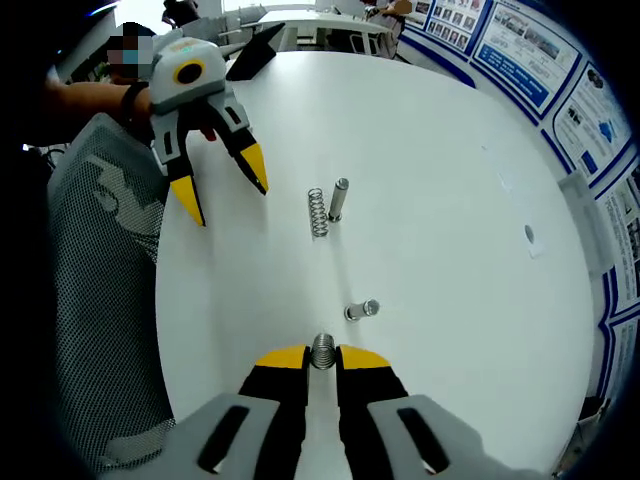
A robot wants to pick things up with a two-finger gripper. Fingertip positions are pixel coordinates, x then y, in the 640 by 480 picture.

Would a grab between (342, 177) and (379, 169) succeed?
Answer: No

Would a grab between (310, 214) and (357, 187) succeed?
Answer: Yes

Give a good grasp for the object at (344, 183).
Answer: [[325, 185], [332, 222]]

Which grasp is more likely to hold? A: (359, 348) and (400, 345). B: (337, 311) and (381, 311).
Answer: B

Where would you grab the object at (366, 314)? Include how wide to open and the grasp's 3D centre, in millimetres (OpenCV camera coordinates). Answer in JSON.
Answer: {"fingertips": [[353, 291], [363, 330]], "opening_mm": 33, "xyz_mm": [28, 52, 165]}

